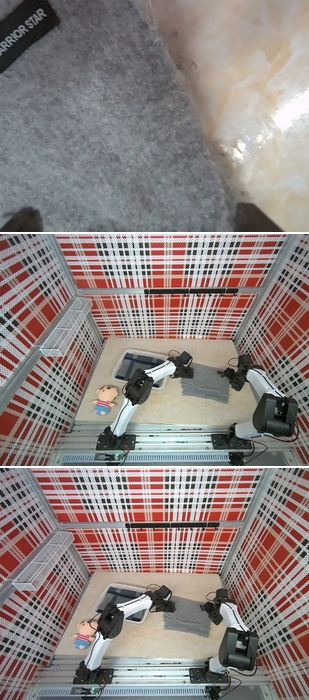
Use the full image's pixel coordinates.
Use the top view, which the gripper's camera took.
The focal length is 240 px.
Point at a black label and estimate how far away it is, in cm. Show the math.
Pixel: (18, 30)
Opposite edges: (6, 16), (30, 45)
Size in the image = sqrt((30 - 6)^2 + (45 - 16)^2) = 38 px
Real size: about 2.2 cm
Distance from the camera = focal length * real size / size in the image = 240 * 2.2 / 38 = 13.9 cm
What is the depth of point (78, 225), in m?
0.18
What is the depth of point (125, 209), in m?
0.17
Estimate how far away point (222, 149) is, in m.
0.16
